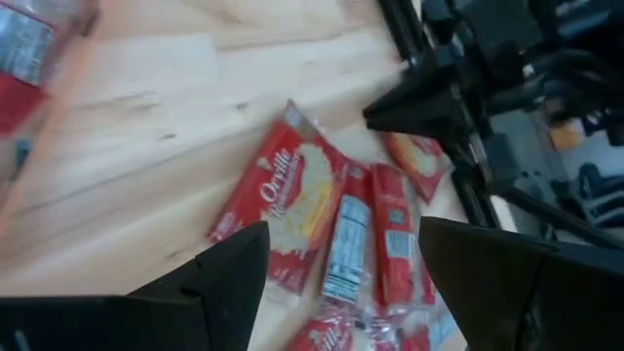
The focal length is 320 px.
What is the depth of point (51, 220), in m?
0.197
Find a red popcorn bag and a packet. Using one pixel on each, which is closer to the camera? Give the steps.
Red popcorn bag: pixel (287, 193), depth ≈ 29.4 cm
Packet: pixel (408, 291), depth ≈ 36.4 cm
Depths: 29.4 < 36.4
Answer: red popcorn bag
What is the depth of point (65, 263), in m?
0.197
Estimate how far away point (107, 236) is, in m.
0.216
